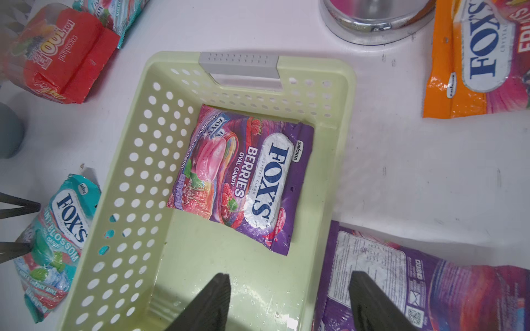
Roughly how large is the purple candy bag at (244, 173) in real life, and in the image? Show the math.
Real span ~ 12.5 cm
Edge pixels: (228, 225), (263, 119)
Span in pixels = sqrt((263 - 228)**2 + (225 - 119)**2) = 112 px
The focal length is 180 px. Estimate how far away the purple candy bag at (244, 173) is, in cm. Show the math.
Depth = focal length * real span / span in pixels = 180 * 12.5 / 112 = 20.1 cm
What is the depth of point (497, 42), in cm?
16.7
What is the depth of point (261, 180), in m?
0.20
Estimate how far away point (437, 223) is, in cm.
18.2
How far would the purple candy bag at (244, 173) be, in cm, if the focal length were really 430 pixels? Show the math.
Depth = focal length * real span / span in pixels = 430 * 12.5 / 112 = 48.0 cm
